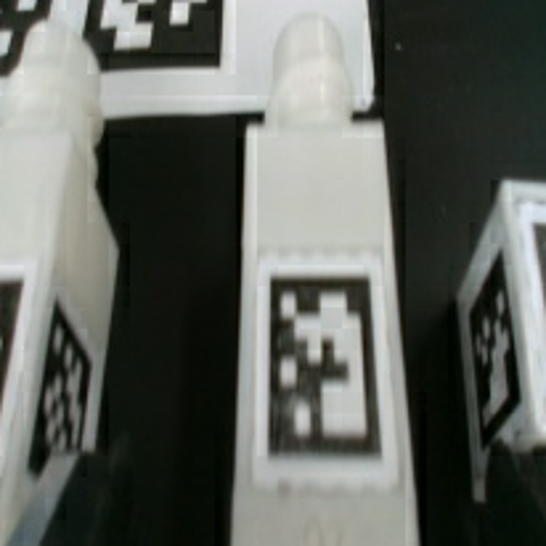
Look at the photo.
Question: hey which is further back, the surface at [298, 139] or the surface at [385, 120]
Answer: The surface at [385, 120] is farther.

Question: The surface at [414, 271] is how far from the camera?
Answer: The surface at [414, 271] sits about 4.5 inches away.

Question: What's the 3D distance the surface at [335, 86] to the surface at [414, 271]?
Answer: Estimated: 1.5 inches.

